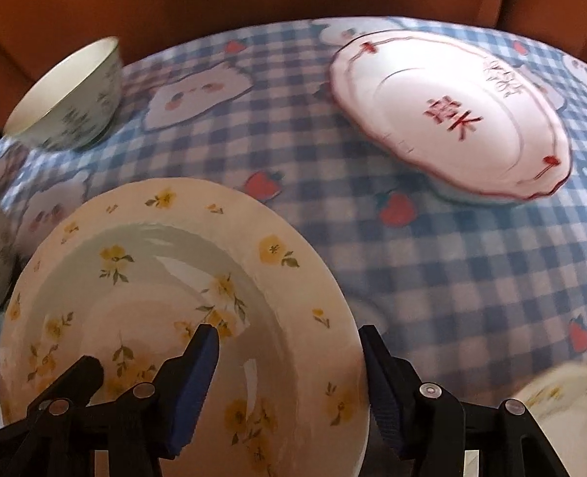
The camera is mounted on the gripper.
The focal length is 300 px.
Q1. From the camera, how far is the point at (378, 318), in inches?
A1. 5.3 in

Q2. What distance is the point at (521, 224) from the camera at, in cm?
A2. 14.9 cm

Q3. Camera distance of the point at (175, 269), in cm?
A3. 13.5 cm

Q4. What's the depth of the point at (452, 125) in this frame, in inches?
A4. 7.0 in

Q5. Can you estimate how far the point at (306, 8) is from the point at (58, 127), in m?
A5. 0.270 m

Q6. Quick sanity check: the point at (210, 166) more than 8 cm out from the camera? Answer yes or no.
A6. yes

